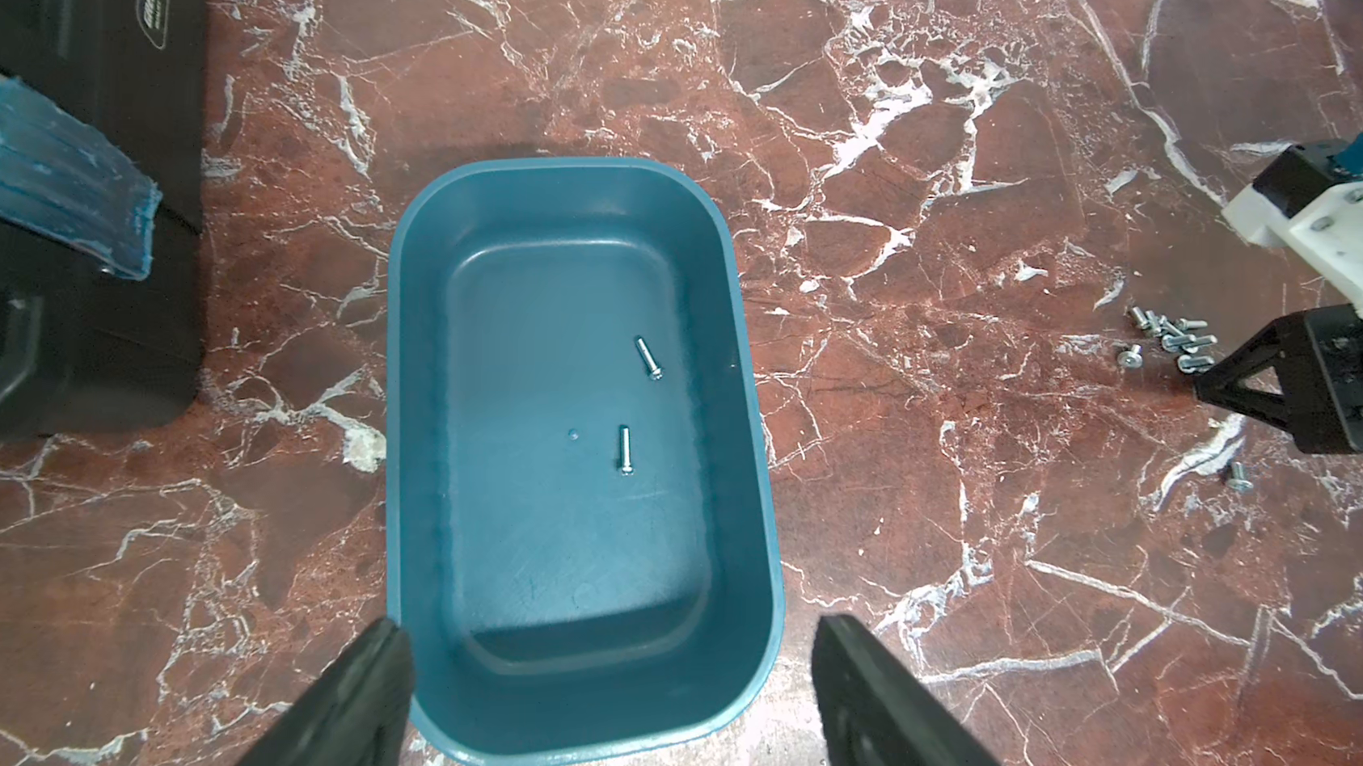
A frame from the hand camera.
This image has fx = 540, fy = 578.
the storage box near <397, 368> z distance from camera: 23.6 centimetres
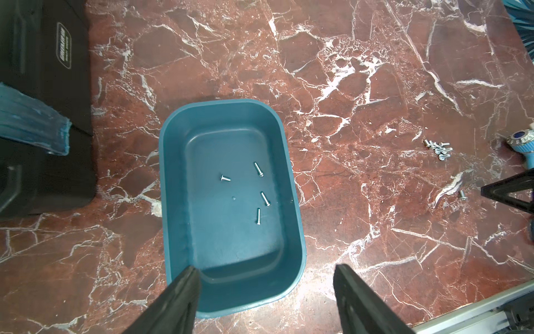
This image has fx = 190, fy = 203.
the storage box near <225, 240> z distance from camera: 28.1 centimetres
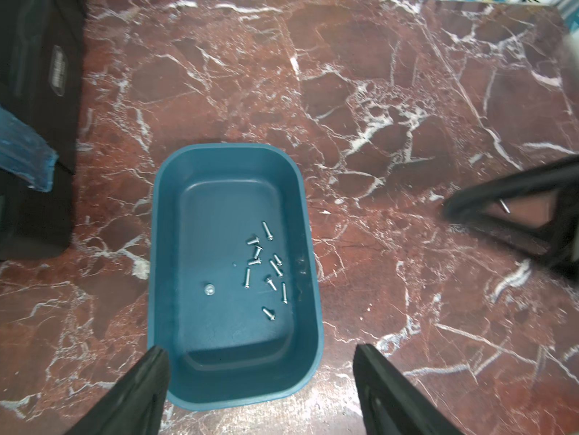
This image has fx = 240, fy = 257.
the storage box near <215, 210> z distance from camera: 32.2 centimetres
